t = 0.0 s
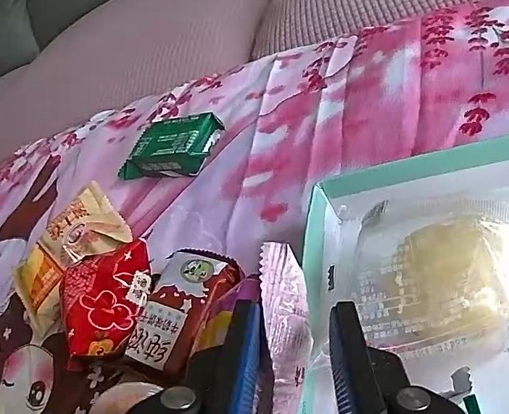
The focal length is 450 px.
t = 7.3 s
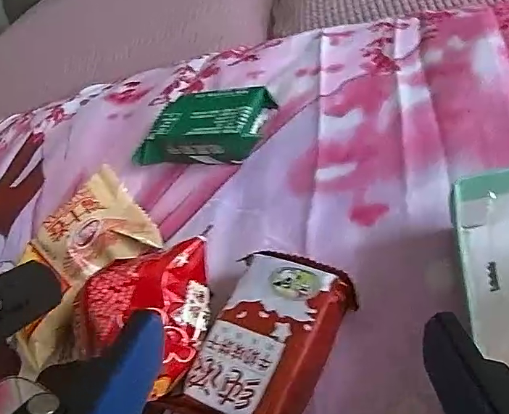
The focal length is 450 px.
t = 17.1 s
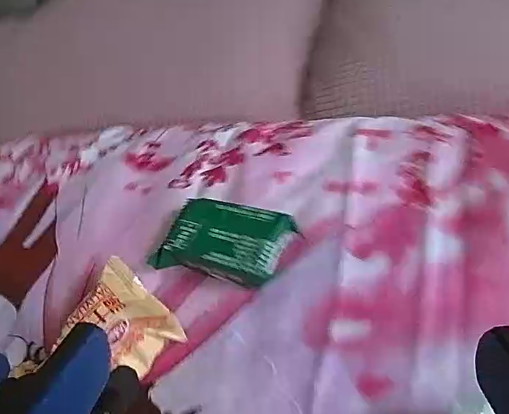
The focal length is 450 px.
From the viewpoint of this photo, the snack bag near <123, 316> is 8.7 inches away.
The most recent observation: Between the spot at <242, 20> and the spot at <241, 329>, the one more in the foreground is the spot at <241, 329>.
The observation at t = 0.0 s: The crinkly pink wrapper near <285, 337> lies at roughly 5.1 inches from the camera.
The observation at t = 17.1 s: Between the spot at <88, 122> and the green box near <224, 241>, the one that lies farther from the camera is the spot at <88, 122>.
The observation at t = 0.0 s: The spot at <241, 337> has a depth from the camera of 3.9 inches.
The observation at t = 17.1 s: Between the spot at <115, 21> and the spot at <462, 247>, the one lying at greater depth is the spot at <115, 21>.
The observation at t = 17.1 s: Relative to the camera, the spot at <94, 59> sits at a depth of 20.8 inches.
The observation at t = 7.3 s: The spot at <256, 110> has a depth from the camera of 9.5 inches.
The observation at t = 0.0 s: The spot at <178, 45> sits 21.0 inches from the camera.
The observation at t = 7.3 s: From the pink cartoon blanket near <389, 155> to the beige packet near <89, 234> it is 5.9 inches.
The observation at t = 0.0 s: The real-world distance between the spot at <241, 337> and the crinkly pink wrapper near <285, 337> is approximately 1.4 inches.
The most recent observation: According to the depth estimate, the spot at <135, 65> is 18.9 inches from the camera.
